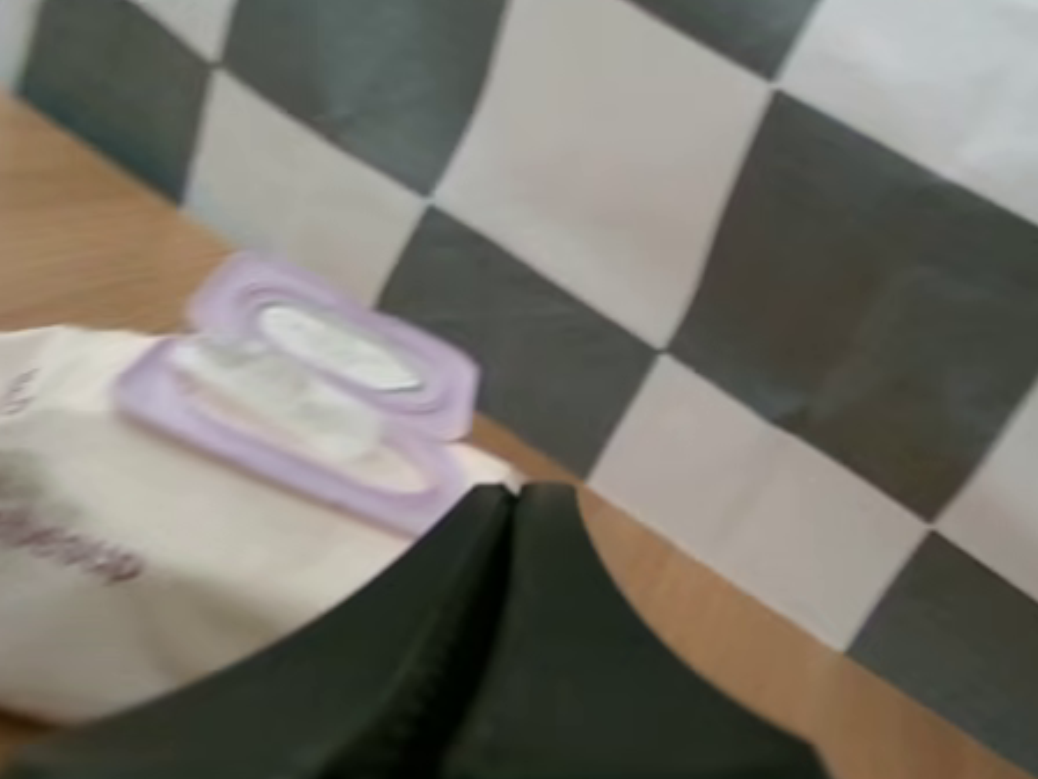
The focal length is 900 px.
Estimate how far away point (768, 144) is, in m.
0.394
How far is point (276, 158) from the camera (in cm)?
51.7
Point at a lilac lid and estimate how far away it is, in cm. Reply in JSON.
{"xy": [376, 355], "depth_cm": 35.9}
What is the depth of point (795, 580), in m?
0.452
